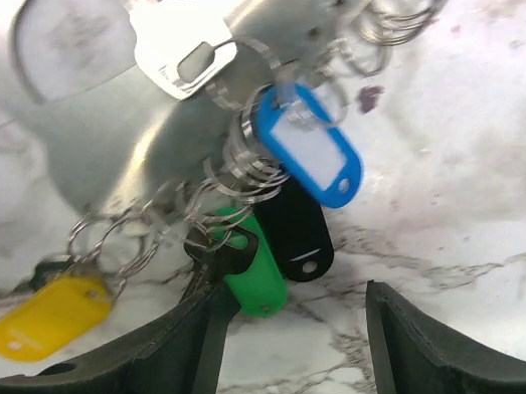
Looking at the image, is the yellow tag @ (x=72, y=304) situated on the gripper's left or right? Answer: left
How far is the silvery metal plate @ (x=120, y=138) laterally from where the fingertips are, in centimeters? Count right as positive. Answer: -5.5
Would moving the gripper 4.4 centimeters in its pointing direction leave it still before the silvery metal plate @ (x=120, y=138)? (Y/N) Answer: N
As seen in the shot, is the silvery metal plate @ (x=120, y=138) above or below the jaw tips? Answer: above
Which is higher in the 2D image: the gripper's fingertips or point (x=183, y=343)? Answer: the gripper's fingertips
